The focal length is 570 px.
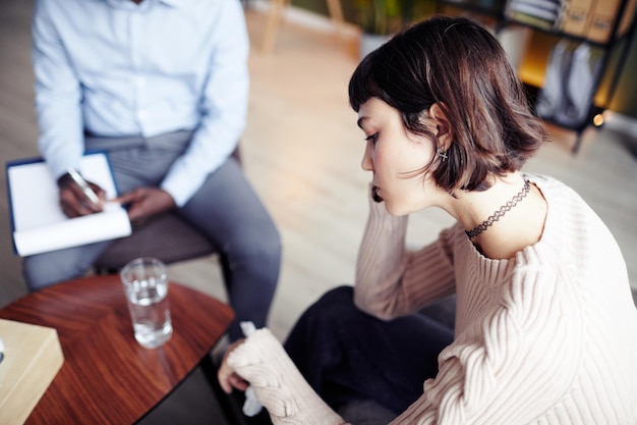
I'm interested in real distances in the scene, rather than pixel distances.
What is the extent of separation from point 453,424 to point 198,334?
1.91 ft

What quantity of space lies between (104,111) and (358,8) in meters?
2.71

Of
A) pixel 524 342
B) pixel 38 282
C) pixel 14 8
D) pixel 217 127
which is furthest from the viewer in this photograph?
pixel 14 8

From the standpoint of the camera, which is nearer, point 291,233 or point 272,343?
point 272,343

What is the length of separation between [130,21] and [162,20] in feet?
0.26

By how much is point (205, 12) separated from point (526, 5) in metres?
1.91

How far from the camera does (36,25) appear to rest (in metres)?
1.50

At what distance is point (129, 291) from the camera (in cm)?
112

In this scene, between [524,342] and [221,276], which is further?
[221,276]

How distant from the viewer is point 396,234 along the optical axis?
118cm

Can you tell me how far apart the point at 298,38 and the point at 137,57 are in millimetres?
2646

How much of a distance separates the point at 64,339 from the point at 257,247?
513 millimetres

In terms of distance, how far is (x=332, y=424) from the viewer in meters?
0.95

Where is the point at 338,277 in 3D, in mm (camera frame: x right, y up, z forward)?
(70, -230, 2027)

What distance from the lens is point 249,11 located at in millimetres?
4391

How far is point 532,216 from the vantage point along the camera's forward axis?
89cm

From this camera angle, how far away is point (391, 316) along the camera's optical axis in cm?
121

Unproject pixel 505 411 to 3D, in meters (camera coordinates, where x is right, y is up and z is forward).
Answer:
(0.25, -0.27, 0.77)

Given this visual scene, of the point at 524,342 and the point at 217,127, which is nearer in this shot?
the point at 524,342

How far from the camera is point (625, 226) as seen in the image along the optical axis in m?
2.35

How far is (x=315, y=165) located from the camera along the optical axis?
2645 mm

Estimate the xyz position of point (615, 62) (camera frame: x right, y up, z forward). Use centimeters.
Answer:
(156, 78, 301)

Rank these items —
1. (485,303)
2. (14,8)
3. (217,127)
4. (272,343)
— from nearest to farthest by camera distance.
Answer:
(485,303) < (272,343) < (217,127) < (14,8)
